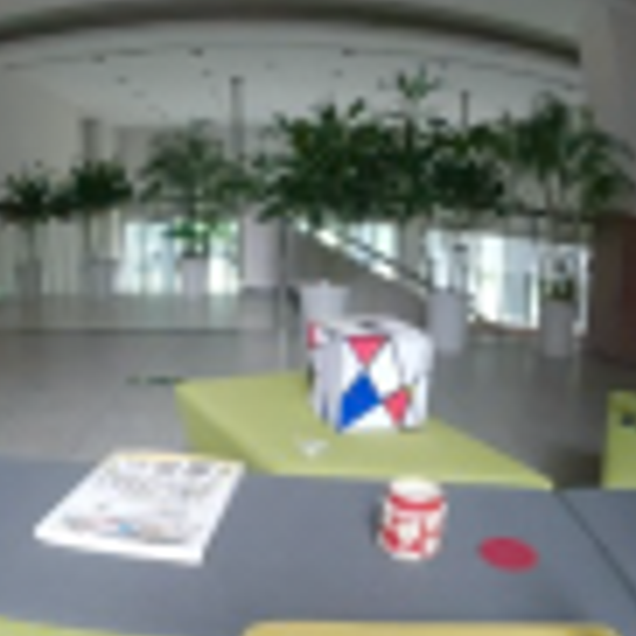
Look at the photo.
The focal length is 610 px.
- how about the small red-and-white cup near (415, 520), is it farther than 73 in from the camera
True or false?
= False.
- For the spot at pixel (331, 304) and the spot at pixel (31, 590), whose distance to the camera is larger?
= spot at pixel (331, 304)
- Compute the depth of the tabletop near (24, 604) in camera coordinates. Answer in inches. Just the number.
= 23.8
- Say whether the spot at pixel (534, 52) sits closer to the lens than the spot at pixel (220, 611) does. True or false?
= False.
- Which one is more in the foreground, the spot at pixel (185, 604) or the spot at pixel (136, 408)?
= spot at pixel (185, 604)
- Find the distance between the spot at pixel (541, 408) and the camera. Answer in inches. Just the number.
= 124.0
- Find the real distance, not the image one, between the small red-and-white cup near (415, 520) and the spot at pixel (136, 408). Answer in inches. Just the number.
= 86.0
